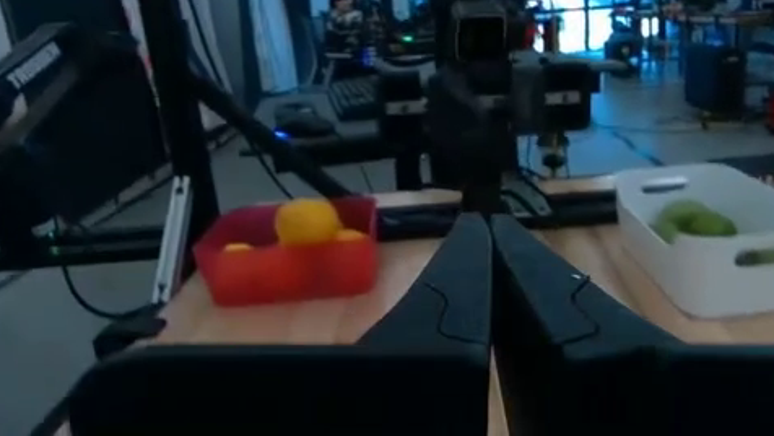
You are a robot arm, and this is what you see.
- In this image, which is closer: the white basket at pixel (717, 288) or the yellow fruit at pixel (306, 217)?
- Between the yellow fruit at pixel (306, 217) and the white basket at pixel (717, 288), the nearer to the camera turns out to be the white basket.
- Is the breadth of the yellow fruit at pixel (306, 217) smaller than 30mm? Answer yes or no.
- no
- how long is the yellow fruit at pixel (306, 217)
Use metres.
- Measured along its longest side, the yellow fruit at pixel (306, 217) is about 0.066m.
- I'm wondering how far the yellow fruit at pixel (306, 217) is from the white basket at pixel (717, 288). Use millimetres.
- The white basket at pixel (717, 288) and the yellow fruit at pixel (306, 217) are 391mm apart.
